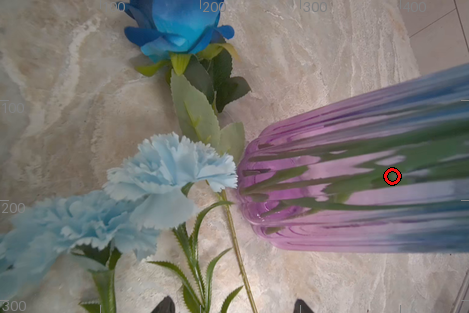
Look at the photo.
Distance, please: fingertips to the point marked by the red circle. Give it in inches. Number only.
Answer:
3
